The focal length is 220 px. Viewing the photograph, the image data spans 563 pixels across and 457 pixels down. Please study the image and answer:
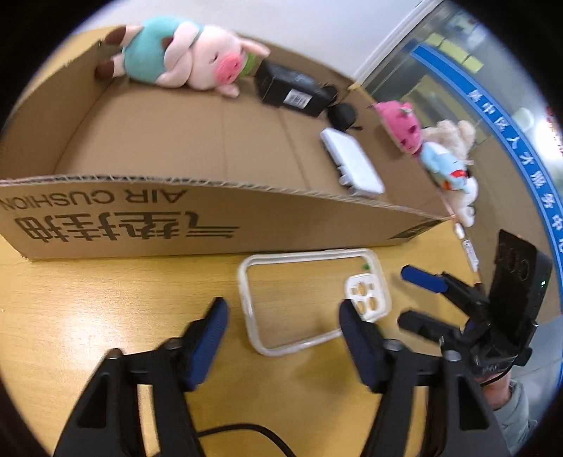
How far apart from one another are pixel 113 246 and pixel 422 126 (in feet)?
3.319

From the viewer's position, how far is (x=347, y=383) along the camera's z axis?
15.3 cm

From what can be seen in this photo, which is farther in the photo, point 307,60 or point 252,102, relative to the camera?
point 307,60

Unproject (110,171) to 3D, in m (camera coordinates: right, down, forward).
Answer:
(-0.137, -0.057, 0.126)

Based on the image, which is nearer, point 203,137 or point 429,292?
point 203,137

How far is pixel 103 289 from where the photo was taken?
10.2 centimetres

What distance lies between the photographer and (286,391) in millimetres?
130

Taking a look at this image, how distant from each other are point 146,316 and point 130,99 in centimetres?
23.3

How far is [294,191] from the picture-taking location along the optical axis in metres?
0.091

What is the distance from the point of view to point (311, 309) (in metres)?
0.167

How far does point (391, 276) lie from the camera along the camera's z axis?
0.785 ft

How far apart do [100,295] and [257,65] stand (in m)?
0.393

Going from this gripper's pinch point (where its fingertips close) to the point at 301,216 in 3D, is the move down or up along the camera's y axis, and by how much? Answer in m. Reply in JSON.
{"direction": "up", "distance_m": 0.049}

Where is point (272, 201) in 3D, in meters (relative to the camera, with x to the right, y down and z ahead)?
(-0.004, -0.018, 0.094)

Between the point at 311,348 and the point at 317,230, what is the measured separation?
0.302ft

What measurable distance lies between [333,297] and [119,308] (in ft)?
0.551

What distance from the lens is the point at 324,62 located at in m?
0.682

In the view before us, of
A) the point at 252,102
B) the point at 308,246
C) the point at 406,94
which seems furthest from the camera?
the point at 406,94

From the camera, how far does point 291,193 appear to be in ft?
0.296

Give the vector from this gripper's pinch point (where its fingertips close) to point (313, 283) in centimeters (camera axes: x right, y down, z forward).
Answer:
(2.7, 0.0, 5.0)

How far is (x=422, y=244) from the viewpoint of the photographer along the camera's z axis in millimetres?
327

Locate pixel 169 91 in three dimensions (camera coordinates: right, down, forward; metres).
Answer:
(-0.139, -0.188, 0.193)

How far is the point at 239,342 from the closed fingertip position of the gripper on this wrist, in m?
0.043

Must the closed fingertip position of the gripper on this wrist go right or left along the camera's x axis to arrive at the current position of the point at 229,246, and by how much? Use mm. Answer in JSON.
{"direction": "left", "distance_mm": 34}

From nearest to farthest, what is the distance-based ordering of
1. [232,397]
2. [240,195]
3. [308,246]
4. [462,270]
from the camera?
1. [240,195]
2. [232,397]
3. [308,246]
4. [462,270]

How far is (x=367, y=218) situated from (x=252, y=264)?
0.293 feet

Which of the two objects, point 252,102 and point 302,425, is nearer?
point 302,425
